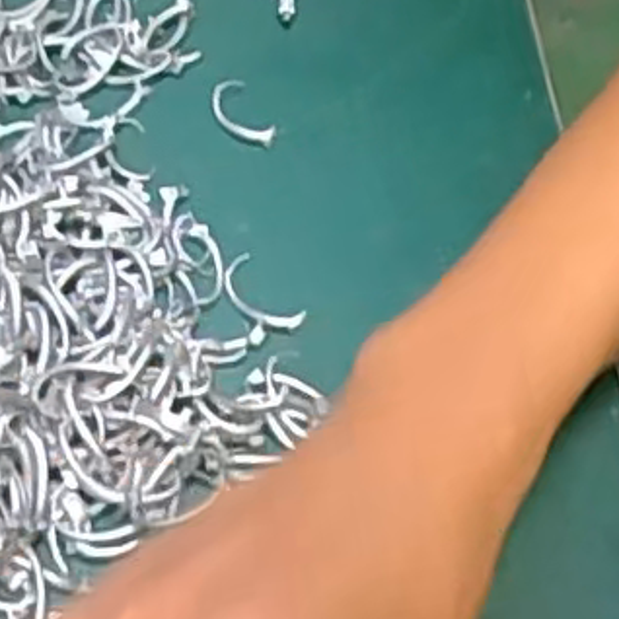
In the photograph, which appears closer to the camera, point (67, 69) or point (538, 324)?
point (538, 324)

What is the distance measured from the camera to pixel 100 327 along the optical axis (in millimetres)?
361

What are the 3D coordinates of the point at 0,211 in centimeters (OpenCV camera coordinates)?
(-9.5, -3.0, 36.6)

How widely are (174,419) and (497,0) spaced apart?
0.669ft

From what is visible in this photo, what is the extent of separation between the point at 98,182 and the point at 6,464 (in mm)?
104

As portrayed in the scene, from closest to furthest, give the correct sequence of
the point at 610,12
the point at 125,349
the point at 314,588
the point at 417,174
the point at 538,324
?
the point at 314,588, the point at 538,324, the point at 125,349, the point at 417,174, the point at 610,12

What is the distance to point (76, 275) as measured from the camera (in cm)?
36.9

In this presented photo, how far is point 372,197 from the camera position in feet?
1.289

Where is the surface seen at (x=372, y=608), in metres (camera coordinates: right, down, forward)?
(0.012, 0.058, 0.235)

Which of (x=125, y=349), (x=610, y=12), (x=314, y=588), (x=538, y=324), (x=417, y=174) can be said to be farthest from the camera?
(x=610, y=12)

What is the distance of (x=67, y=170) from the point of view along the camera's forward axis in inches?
15.42

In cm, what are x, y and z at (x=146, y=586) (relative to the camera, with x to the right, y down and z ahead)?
(-3.3, 5.6, 24.5)

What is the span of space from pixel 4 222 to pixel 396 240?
0.124m

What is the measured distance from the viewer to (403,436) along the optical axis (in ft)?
0.852

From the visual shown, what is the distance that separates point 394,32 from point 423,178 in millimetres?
63

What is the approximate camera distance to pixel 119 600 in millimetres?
245

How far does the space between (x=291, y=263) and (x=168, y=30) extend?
109mm

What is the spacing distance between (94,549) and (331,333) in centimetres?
9.2

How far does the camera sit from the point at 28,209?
0.372m

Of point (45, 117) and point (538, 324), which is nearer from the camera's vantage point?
point (538, 324)

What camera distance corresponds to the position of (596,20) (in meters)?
1.488

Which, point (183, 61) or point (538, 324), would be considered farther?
point (183, 61)

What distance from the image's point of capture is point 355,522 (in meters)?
0.246
